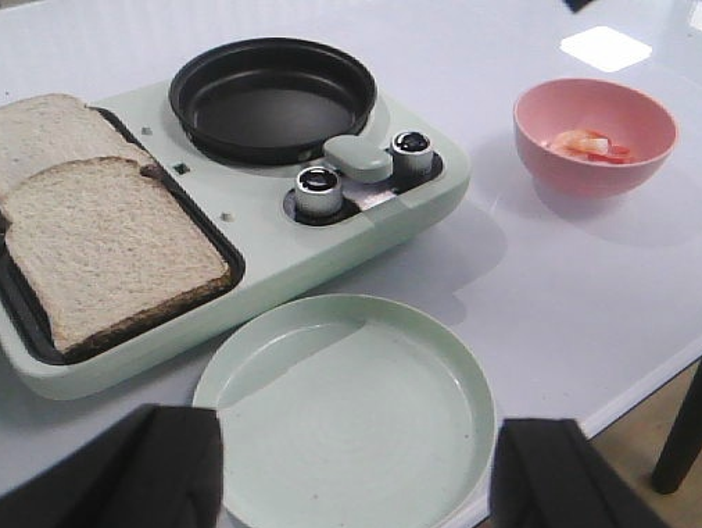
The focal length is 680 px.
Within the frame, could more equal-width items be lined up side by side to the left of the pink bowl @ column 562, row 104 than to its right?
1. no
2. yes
2
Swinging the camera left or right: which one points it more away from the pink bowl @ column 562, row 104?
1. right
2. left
2
